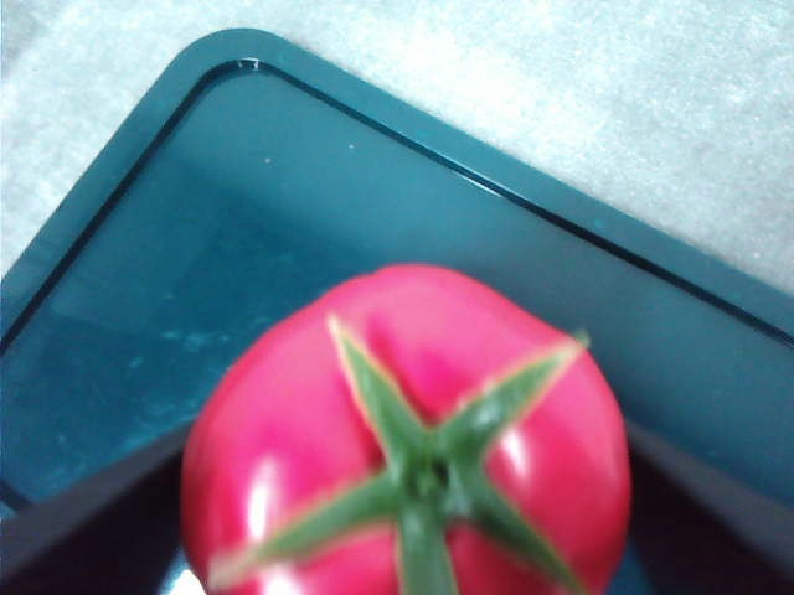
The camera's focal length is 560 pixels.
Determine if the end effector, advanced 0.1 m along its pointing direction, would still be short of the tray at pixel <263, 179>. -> nope
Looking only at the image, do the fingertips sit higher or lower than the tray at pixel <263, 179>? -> lower
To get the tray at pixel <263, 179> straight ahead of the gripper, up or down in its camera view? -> up
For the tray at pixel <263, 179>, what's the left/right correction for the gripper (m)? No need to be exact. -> 0.04 left
